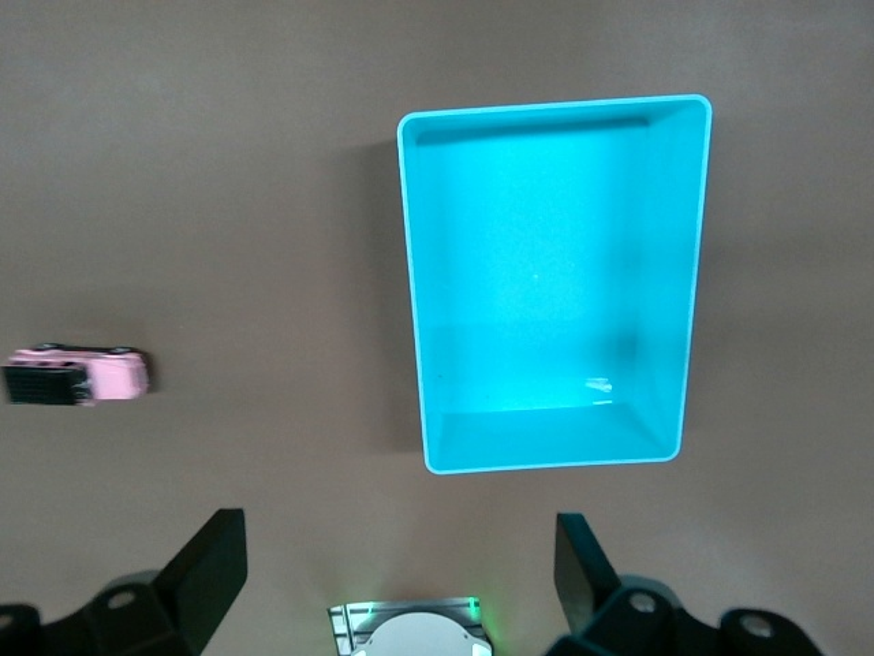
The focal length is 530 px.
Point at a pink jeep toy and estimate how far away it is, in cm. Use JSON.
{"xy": [49, 375], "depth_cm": 52.8}
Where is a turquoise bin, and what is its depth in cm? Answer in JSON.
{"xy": [553, 215], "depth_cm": 51.9}
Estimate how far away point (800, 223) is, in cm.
52.1
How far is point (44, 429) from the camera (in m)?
0.599
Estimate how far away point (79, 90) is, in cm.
48.1
